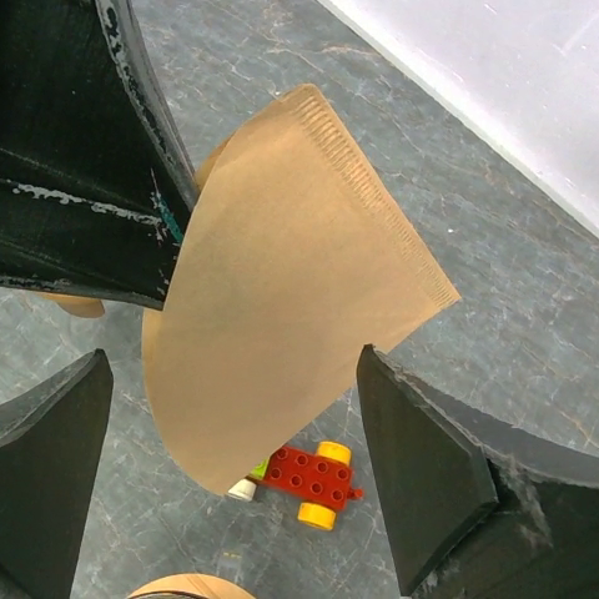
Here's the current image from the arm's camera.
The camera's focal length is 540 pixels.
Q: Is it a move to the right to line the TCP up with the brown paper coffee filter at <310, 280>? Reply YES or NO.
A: YES
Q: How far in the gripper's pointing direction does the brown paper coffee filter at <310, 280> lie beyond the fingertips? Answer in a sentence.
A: Along where the gripper points, the separation between its tips and the brown paper coffee filter at <310, 280> is 1.4 cm.
